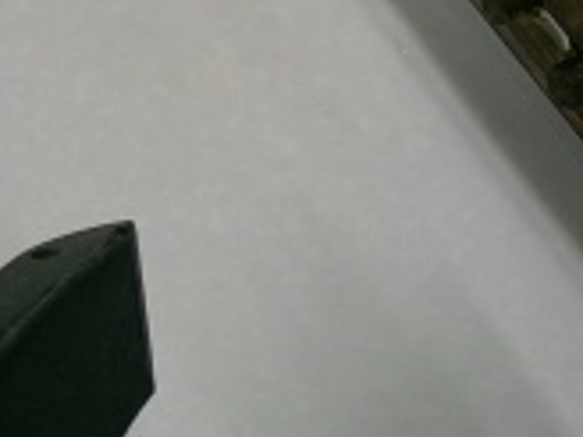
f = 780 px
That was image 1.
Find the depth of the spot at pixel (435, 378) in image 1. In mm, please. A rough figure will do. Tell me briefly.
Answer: Approximately 151 millimeters.
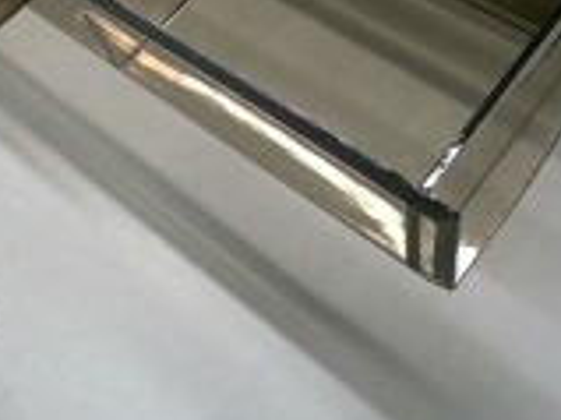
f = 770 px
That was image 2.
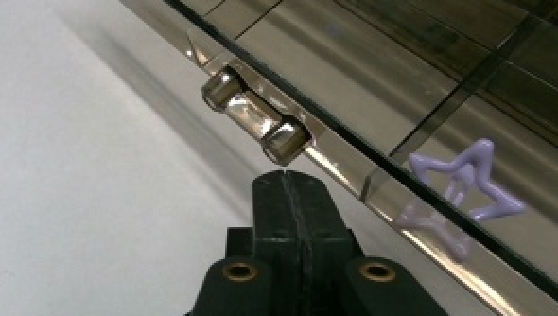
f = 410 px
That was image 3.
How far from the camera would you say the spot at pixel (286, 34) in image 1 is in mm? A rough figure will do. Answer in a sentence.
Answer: I'd estimate 184 millimeters.
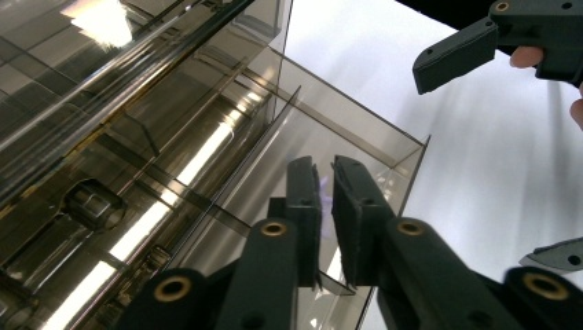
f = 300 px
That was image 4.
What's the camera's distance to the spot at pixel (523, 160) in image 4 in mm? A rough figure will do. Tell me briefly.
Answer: Around 218 millimeters.
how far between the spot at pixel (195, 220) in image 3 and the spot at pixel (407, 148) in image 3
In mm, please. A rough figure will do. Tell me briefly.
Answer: 83 millimeters or so.
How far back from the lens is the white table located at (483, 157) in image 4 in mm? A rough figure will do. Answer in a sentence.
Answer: The white table located at (483, 157) in image 4 sits about 214 millimeters away.
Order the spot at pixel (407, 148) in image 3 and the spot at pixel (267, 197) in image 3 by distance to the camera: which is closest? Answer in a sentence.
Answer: The nearer one is the spot at pixel (267, 197) in image 3.
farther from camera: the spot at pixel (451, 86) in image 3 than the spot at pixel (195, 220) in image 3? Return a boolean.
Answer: true
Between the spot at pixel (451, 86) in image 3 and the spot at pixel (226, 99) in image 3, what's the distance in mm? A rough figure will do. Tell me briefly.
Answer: 101 millimeters or so.
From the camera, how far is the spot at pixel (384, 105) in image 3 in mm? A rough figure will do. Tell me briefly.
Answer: Looks like 168 millimeters.
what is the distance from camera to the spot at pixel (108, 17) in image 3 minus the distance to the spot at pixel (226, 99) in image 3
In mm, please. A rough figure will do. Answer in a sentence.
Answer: That's about 80 millimeters.
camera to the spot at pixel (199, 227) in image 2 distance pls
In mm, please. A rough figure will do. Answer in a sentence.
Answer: That's 167 millimeters.
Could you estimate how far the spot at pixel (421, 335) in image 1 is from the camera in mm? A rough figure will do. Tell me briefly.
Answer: Maybe 154 millimeters.
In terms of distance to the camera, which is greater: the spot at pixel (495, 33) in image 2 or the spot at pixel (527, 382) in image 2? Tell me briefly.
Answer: The spot at pixel (495, 33) in image 2, by depth.
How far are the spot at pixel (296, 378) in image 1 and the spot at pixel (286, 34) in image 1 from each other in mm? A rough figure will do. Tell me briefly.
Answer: 81 millimeters
